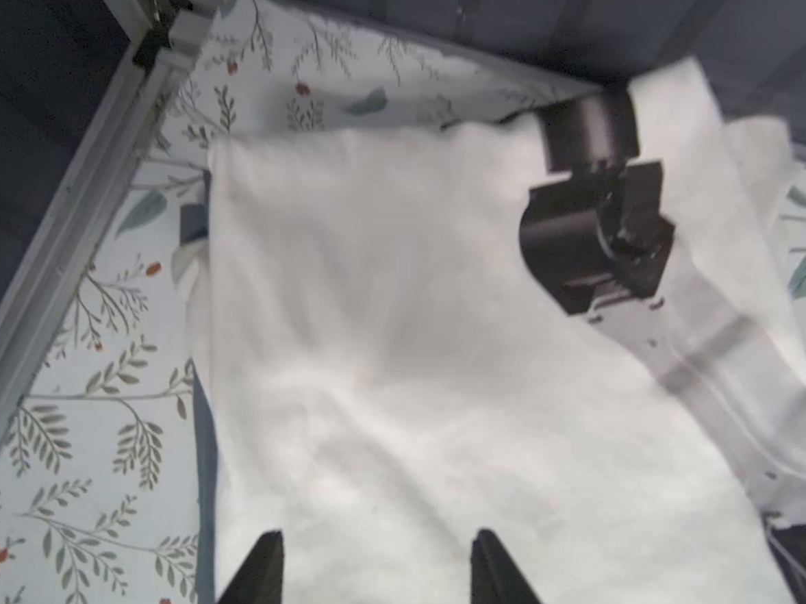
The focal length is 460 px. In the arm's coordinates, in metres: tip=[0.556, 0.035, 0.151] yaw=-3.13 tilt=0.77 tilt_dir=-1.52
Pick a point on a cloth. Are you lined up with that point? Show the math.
Cloth: at (421, 407)
Spot straight below the gripper: (378, 514)
Gap right in the image ≈ 0.016 m
Gap up in the image ≈ 0.035 m
Image right, in the arm's axes = (cos(yaw), sin(yaw)) = (cos(-3.13), sin(-3.13)) = (-1.000, -0.012)
Image up, in the arm's axes = (-sin(yaw), cos(yaw)) = (0.012, -1.000)
Move = gap right × image right + gap up × image up = 0.016 × (-1.000, -0.012) + 0.035 × (0.012, -1.000) = (-0.016, -0.035) m
Target = tip + move = (0.556, 0.035) + (-0.016, -0.035) = (0.540, 0.000) m
Length of the move = √((-0.016)² + (-0.035)²) = 0.038 m
Lined up (within 0.02 m)? 0.038 ≥ 0.02, so no
